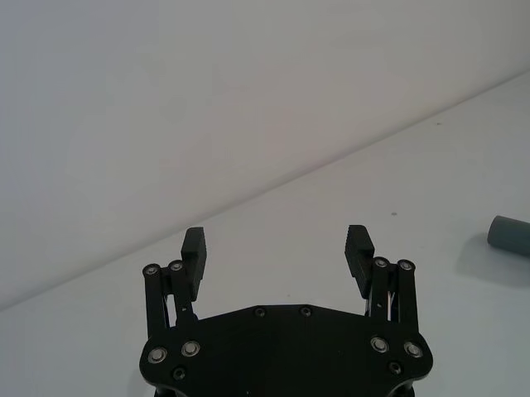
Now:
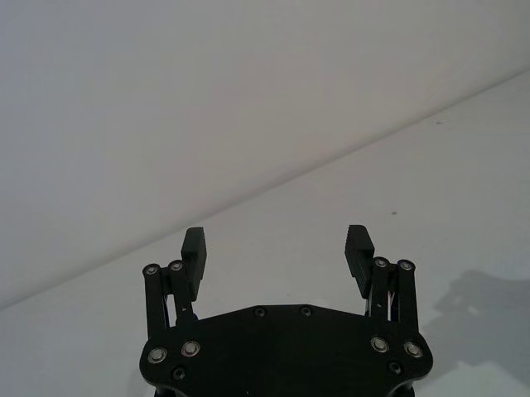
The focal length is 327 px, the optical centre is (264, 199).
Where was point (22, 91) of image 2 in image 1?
[23, 93]
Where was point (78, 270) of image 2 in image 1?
[78, 271]
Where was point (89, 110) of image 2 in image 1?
[90, 111]
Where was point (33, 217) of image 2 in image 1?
[34, 218]
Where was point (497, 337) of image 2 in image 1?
[495, 337]
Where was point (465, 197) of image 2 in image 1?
[464, 197]
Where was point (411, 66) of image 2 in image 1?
[410, 67]
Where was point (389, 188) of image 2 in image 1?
[388, 188]
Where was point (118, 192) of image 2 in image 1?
[118, 193]
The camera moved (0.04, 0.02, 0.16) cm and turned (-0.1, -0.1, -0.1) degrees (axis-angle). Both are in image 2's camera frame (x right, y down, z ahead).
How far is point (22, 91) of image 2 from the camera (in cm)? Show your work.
Match in image 1: (23, 93)
Lens distortion: small
With the camera's turn undone = (23, 93) rotated by (0.1, 0.1, 0.1) degrees = (24, 92)
Parallax in x = 24 - 22 = 2 px, too small to triangulate
Depth by eye ~ 31.6 cm
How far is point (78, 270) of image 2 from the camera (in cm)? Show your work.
Match in image 1: (78, 271)
Lens distortion: small
With the camera's turn undone = (78, 271) rotated by (0.1, 0.1, 0.1) degrees = (79, 270)
Parallax in x = 79 - 78 = 1 px, too small to triangulate
Depth by eye ~ 41.7 cm
